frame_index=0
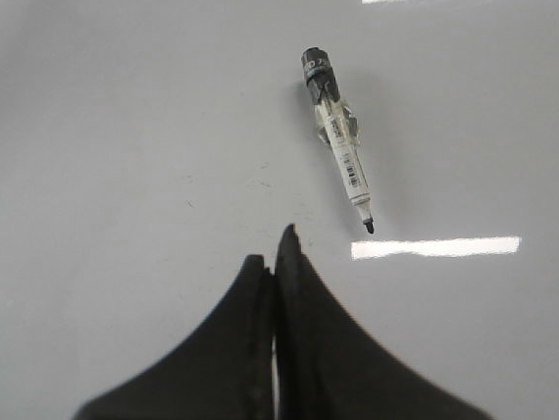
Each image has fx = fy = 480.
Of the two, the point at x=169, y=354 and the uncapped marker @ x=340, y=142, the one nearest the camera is the point at x=169, y=354.
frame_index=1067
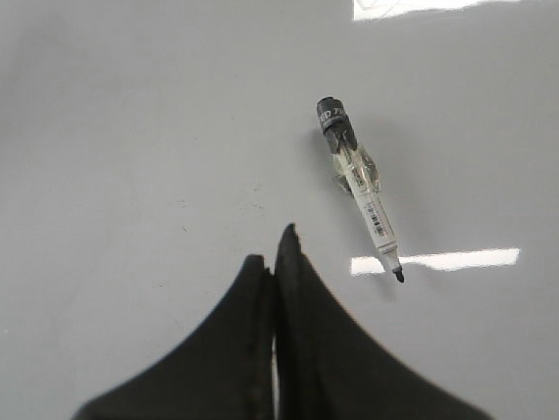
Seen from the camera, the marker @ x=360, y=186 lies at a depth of 33cm.
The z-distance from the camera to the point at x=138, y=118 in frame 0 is 37cm.
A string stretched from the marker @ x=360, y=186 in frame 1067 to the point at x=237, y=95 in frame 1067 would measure 12cm.
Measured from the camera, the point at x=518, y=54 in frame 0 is 35cm away.
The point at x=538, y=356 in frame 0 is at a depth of 32cm.
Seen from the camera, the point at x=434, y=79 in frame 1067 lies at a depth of 36cm.
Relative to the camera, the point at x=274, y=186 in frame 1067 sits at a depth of 36cm.
